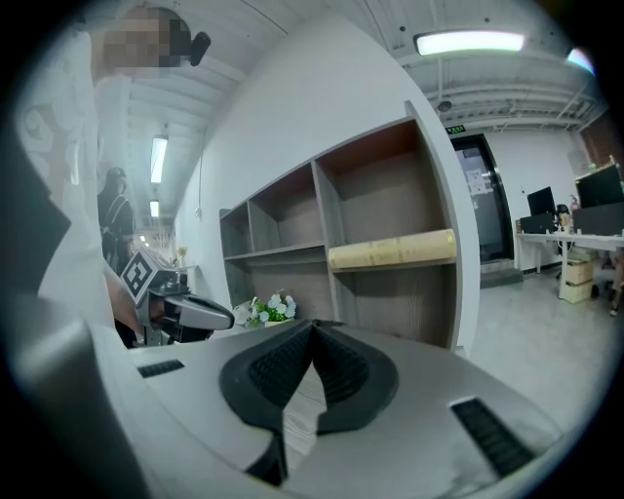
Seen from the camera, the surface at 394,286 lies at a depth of 37 cm.
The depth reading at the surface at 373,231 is 39 cm.
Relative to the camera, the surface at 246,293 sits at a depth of 77 cm.
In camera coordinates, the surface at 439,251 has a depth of 18 cm.
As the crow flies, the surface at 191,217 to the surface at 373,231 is 229 cm.
